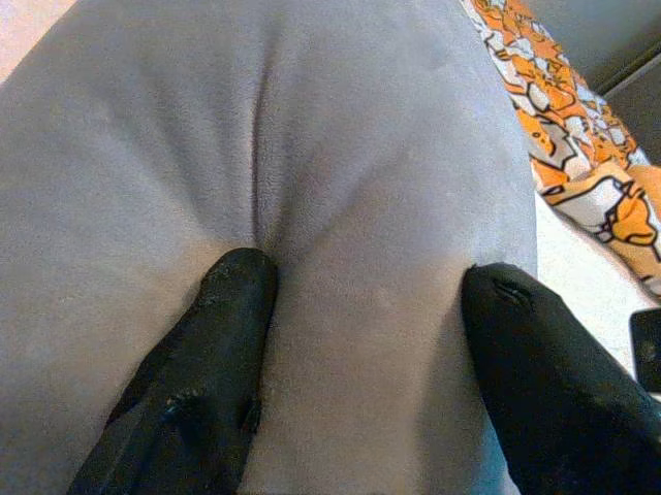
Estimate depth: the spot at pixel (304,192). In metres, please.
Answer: 0.108
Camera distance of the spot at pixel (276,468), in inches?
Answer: 3.2
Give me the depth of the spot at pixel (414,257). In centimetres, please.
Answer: 9.4
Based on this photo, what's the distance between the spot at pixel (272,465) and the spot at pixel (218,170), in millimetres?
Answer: 70
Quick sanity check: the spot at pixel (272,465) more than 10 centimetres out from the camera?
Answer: no
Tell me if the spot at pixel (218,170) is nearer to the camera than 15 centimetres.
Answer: yes
